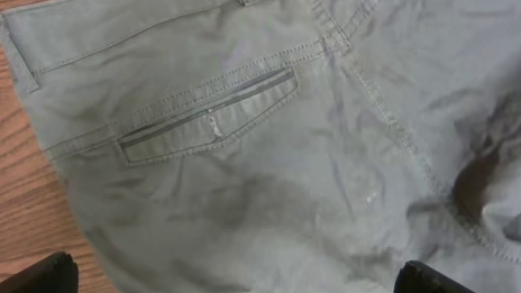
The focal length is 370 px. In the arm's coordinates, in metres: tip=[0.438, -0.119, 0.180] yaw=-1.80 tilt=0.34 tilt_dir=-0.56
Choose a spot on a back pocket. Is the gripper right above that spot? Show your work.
Back pocket: pixel (207, 127)
Going straight down, the gripper lands at: (210, 156)
Error right in the image ≈ -0.002 m
Error up in the image ≈ 0.022 m
Image right, in the arm's axes = (cos(yaw), sin(yaw)) = (cos(-1.80), sin(-1.80)) = (-0.227, -0.974)
Image up, in the arm's axes = (-sin(yaw), cos(yaw)) = (0.974, -0.227)
Move = error right × image right + error up × image up = -0.002 × (-0.227, -0.974) + 0.022 × (0.974, -0.227) = (0.022, -0.003) m
Target = tip + move = (0.438, -0.119) + (0.022, -0.003) = (0.460, -0.122) m
Distance to move = √(0.022² + (-0.003)²) = 0.022 m
Lined up (within 0.02 m)? 0.022 ≥ 0.02, so no
